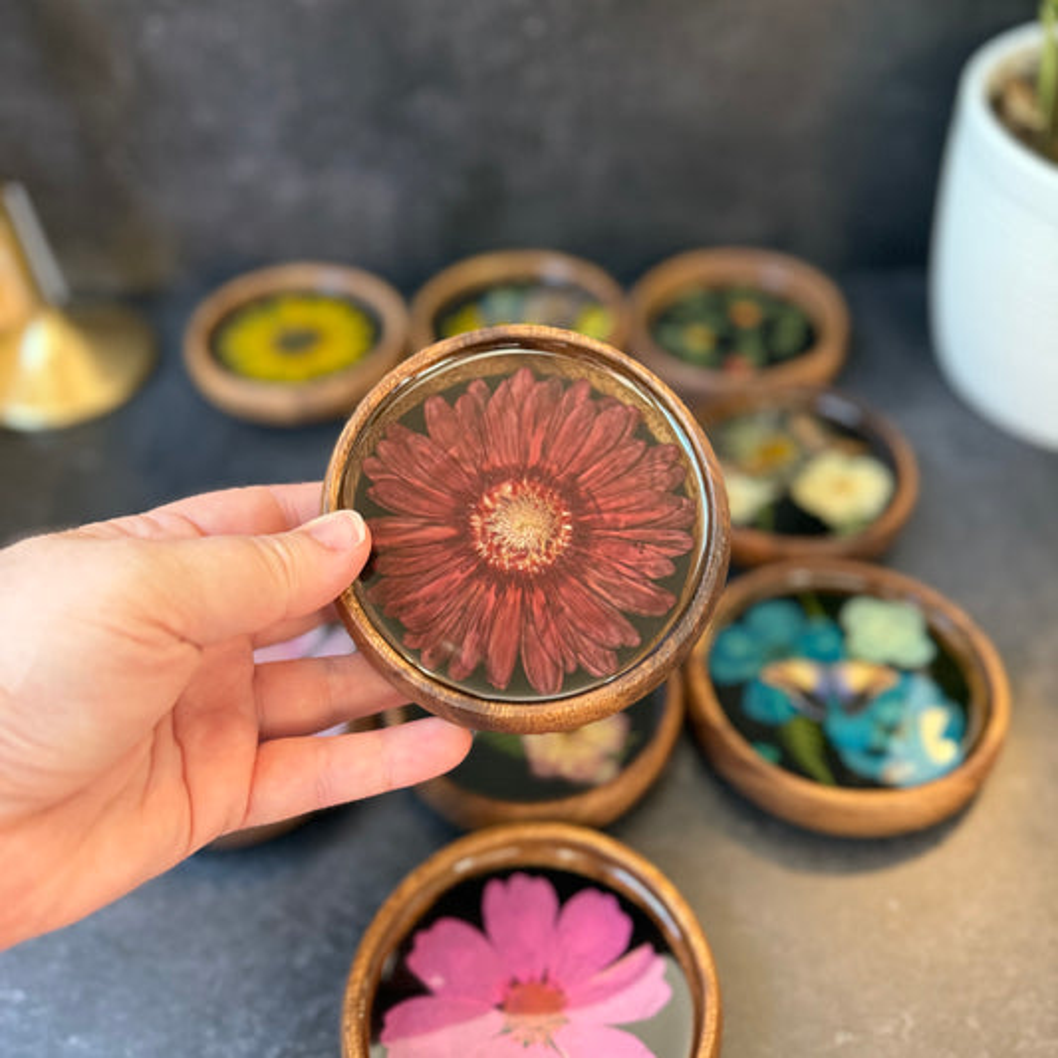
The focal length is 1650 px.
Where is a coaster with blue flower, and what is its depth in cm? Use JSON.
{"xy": [846, 699], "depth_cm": 51.9}
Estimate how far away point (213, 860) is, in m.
0.508
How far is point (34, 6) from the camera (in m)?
0.592
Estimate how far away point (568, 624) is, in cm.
43.5
